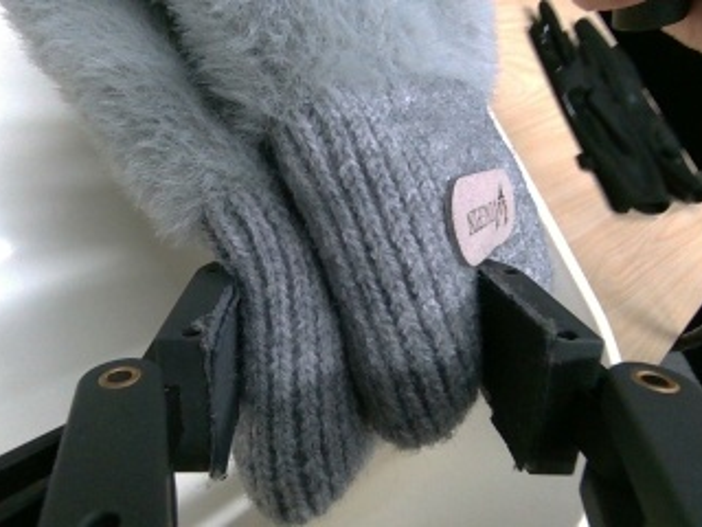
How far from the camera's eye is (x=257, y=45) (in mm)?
84

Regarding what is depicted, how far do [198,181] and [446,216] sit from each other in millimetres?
46

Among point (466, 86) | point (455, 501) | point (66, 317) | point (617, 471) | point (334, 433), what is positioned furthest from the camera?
point (455, 501)

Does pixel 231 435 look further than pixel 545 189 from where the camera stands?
No

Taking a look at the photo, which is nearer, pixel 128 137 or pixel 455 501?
pixel 128 137

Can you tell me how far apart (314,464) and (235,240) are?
0.140 feet

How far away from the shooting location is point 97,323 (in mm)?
153

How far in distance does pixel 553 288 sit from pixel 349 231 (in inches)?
3.16

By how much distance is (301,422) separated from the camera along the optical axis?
8.4 centimetres

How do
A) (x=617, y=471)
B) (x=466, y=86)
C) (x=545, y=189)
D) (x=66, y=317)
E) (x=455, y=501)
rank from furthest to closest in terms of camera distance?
(x=545, y=189) → (x=455, y=501) → (x=66, y=317) → (x=466, y=86) → (x=617, y=471)

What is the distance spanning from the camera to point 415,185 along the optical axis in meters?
0.09

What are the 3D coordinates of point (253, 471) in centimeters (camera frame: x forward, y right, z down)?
(8.6, -1.8, 3.8)

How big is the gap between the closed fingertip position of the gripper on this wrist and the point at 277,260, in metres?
0.03

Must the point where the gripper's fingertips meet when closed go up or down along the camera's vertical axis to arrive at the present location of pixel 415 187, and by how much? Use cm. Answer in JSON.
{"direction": "up", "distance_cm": 2.1}

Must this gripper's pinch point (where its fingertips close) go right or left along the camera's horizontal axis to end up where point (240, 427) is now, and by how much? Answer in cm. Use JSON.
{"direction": "left", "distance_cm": 2.1}

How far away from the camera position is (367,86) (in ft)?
0.29

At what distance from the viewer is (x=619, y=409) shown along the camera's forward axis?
0.06 metres

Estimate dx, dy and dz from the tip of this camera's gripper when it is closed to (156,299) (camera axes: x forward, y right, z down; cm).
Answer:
(5.4, -7.1, 0.6)

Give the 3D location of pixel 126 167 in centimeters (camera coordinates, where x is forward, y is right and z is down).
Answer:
(8.6, -4.2, -1.8)

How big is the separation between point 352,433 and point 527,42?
0.45 metres

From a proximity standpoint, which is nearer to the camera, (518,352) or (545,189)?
(518,352)

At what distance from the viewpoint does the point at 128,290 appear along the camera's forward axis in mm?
163

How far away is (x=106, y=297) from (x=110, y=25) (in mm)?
100

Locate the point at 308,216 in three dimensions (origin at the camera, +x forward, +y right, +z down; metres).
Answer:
(0.086, -0.008, -0.009)

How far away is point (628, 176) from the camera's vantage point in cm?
41.7

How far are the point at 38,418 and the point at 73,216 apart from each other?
0.07m

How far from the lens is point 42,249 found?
0.15 metres
